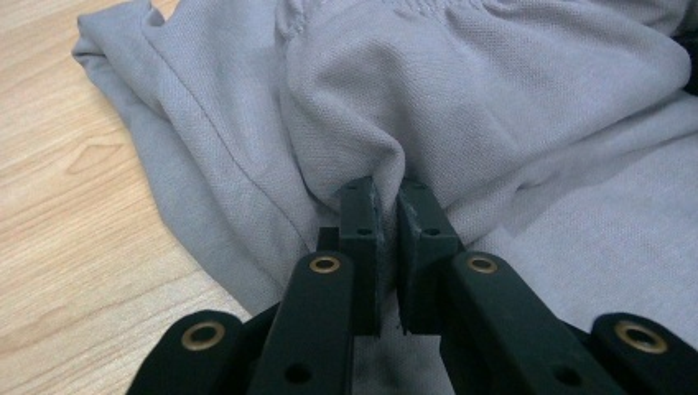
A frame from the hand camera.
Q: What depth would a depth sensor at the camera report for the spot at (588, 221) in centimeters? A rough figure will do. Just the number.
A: 10
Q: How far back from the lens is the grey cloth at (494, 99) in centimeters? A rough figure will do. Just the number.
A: 10
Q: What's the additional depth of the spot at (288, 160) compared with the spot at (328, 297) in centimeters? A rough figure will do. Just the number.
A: 4
